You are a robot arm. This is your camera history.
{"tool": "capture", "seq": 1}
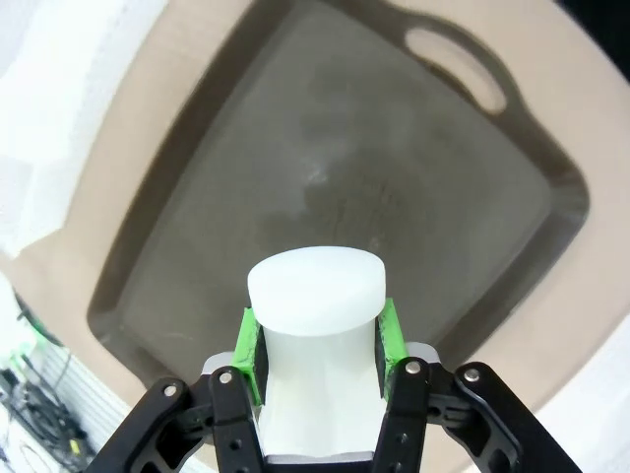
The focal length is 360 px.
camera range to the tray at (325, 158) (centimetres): 25
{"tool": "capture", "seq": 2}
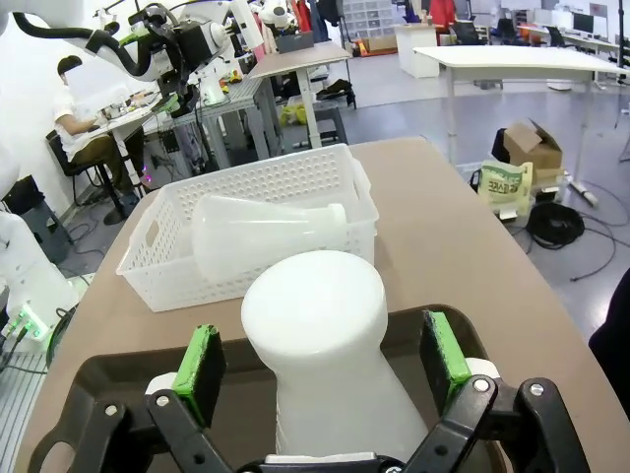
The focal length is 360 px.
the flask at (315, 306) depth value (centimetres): 11
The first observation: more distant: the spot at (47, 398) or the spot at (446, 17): spot at (47, 398)
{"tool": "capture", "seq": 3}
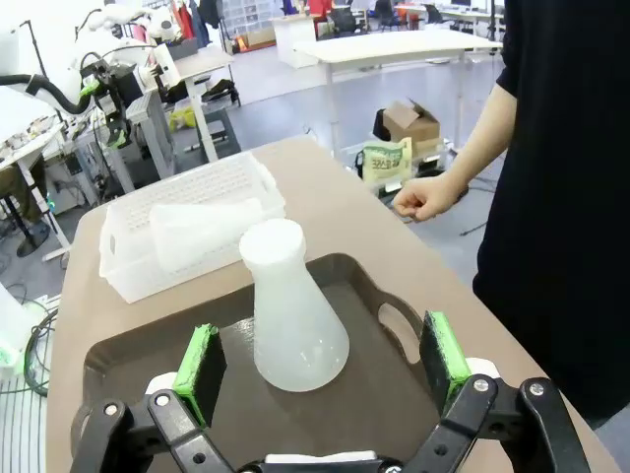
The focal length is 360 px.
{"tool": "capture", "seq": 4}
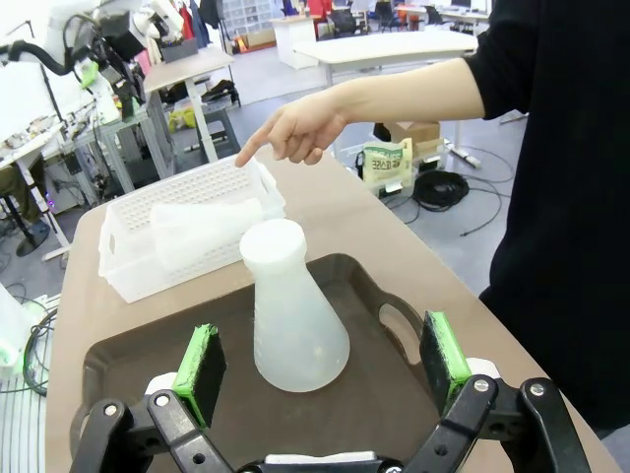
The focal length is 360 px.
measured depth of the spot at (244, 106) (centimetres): 374
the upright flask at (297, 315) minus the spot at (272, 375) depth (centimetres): -4
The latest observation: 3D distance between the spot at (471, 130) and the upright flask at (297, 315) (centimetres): 288
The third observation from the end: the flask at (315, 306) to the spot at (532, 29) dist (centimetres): 699
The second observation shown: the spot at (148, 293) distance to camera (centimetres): 37
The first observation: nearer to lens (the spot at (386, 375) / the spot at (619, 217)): spot at (386, 375)
